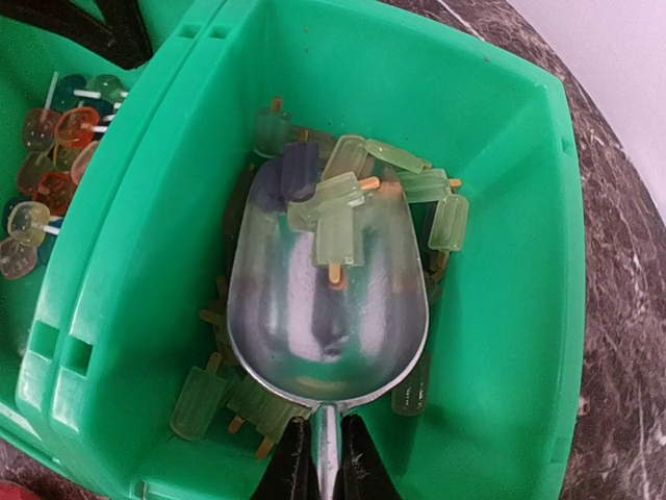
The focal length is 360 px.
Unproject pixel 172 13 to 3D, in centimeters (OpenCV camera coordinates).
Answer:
(-5.5, -8.6, 10.2)

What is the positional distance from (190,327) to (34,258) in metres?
0.09

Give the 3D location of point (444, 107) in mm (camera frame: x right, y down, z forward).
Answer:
(45, -53, 120)

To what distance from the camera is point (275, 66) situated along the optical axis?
4.66 inches

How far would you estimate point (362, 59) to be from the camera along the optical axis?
0.11m

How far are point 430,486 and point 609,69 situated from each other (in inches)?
13.38

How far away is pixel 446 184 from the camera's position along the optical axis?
145 mm

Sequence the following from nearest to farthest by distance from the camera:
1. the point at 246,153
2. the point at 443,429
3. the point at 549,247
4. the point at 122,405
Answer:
the point at 122,405
the point at 549,247
the point at 443,429
the point at 246,153

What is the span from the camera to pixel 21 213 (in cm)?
11.7

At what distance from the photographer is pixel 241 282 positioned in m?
0.10

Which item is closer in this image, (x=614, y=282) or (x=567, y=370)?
(x=567, y=370)

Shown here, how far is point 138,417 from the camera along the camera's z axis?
0.08 metres

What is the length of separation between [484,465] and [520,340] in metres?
0.04

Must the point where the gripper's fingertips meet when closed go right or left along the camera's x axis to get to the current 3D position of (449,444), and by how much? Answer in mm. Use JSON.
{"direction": "right", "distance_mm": 43}

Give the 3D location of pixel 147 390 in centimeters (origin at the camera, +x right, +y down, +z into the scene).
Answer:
(-4.8, 3.8, 8.4)

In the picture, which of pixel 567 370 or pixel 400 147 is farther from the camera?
pixel 400 147

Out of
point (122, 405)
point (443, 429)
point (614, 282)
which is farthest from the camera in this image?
point (614, 282)

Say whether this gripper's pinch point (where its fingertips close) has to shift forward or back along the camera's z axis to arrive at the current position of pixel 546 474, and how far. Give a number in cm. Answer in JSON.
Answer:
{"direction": "back", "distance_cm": 2.8}

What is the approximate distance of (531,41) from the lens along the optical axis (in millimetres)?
229

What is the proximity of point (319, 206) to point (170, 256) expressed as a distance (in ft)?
0.18

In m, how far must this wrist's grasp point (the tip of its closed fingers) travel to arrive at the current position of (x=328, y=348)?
0.03

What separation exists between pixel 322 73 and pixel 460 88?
0.164ft

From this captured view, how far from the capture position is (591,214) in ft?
0.60

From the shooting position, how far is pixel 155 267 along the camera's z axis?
7.7cm

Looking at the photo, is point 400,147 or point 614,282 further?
point 614,282

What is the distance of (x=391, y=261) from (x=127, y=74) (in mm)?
141

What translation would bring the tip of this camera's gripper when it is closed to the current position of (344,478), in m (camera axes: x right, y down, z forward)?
(0.004, -0.003, -0.028)
